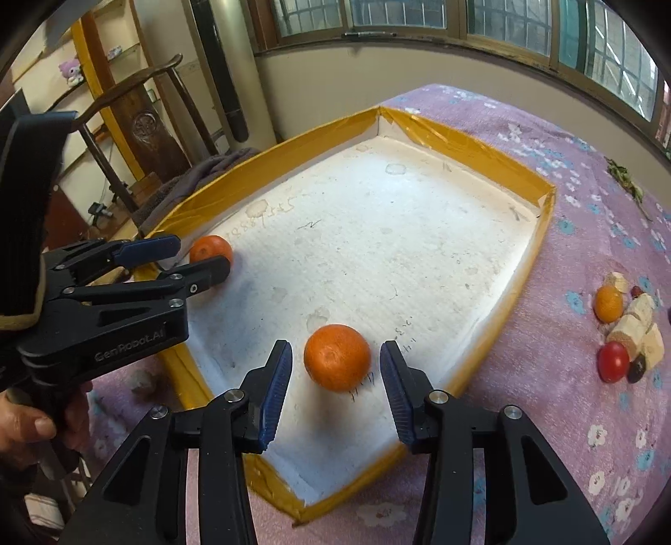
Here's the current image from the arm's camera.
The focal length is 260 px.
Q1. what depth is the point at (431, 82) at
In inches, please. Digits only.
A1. 37.1

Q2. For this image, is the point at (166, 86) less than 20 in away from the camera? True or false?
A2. False.

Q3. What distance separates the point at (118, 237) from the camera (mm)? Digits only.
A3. 1206

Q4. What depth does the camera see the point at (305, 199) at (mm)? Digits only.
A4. 232

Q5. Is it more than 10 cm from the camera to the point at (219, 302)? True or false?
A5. True.

